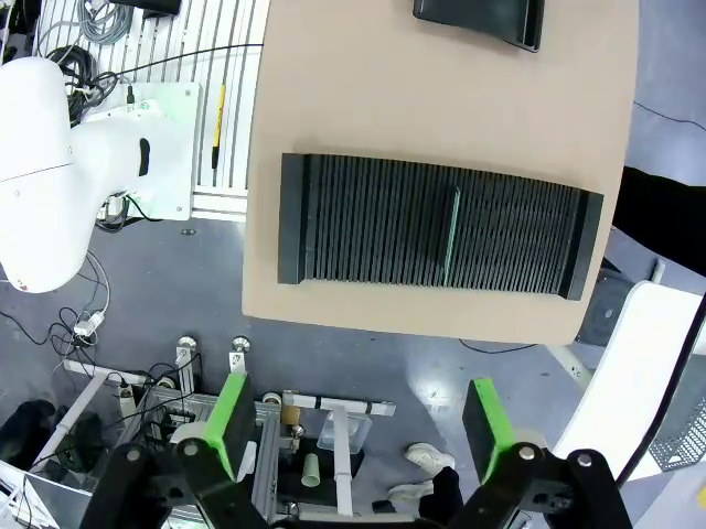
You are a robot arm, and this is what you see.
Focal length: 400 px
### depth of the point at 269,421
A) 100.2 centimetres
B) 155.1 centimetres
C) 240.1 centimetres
B) 155.1 centimetres

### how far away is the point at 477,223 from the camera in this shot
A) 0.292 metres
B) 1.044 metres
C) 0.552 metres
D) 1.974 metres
C) 0.552 metres

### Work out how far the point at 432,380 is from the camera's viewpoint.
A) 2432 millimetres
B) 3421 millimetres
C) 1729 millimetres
C) 1729 millimetres

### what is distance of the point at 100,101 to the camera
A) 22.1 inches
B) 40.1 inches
A) 22.1 inches

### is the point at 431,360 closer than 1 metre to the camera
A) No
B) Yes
A) No

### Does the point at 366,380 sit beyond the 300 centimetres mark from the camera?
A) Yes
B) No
B) No

